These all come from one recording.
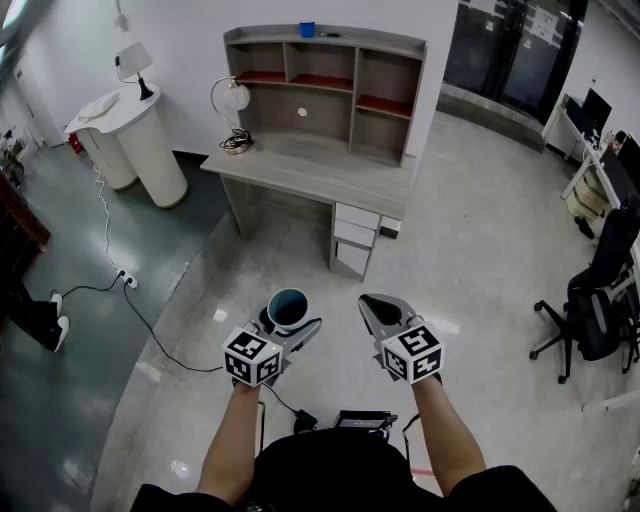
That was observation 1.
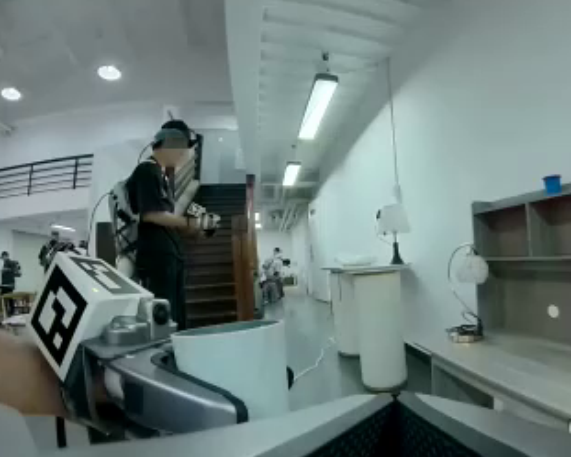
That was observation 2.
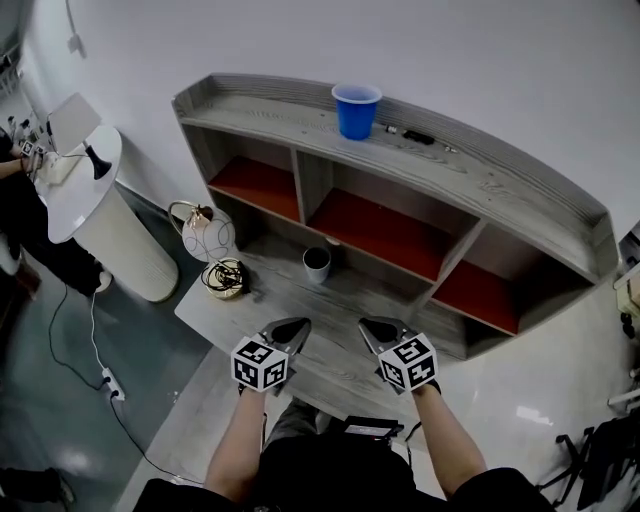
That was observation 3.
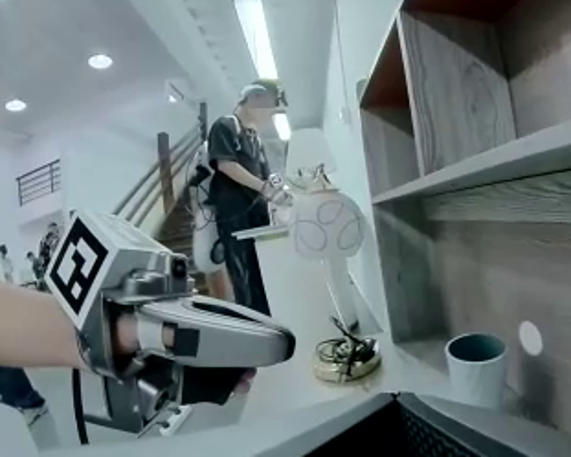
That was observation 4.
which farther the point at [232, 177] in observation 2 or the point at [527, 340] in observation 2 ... the point at [232, 177] in observation 2
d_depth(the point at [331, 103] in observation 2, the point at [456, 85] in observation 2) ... 172cm
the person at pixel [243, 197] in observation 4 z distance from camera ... 161cm
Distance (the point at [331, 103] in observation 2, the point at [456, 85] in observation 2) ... 186cm
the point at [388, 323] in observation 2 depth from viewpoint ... 144cm
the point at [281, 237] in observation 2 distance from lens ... 461cm
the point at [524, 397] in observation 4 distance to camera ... 25cm
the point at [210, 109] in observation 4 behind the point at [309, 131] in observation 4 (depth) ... 418cm
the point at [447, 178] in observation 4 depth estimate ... 21cm
